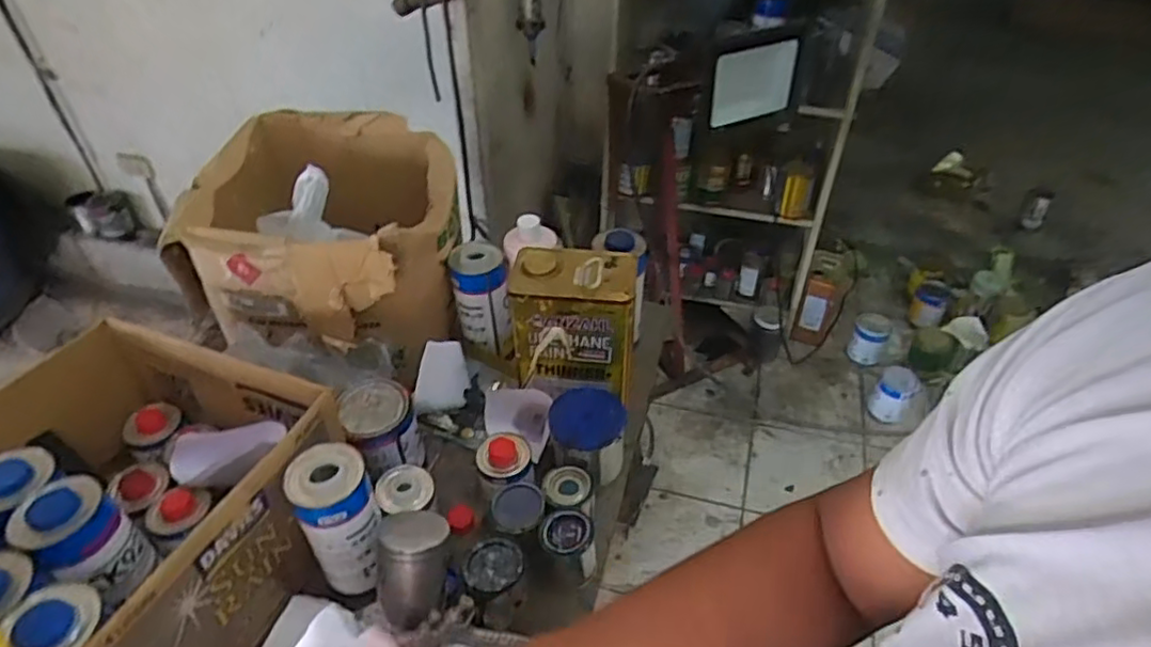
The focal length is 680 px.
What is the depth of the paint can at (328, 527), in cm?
77.7
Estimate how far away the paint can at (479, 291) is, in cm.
105.7
